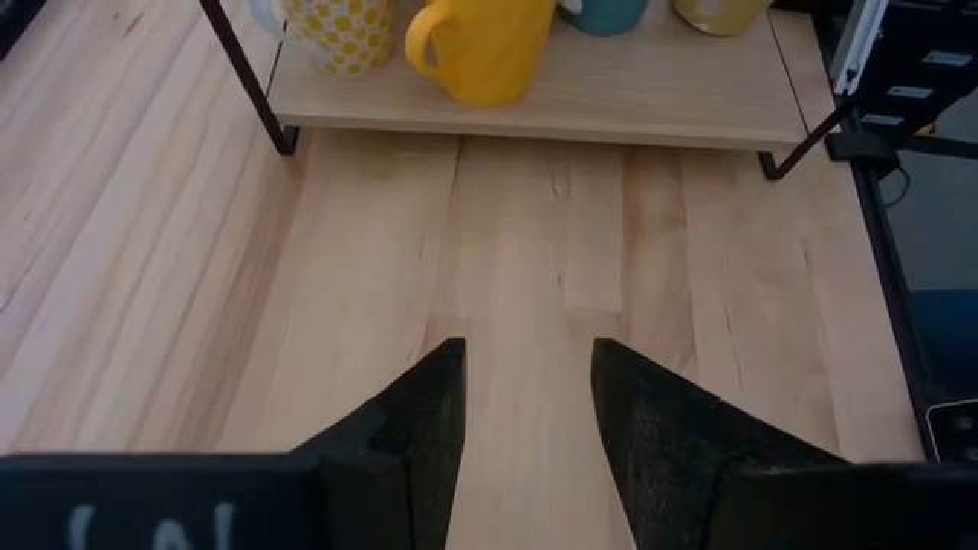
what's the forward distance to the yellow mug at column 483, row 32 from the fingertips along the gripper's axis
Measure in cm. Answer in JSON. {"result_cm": 23.8}
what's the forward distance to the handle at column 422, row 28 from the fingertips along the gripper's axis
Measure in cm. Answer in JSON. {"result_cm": 21.7}
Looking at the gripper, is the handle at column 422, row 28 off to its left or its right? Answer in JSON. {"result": "left"}
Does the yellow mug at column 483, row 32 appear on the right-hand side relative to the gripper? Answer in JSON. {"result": false}
